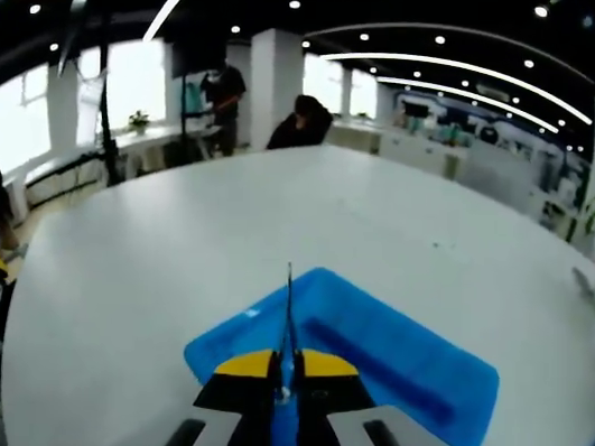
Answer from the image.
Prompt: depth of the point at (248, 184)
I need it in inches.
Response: 20.3in

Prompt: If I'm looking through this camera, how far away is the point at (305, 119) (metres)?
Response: 1.596m

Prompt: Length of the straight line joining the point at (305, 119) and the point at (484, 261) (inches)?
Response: 60.9in

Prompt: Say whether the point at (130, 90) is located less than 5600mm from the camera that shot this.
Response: Yes

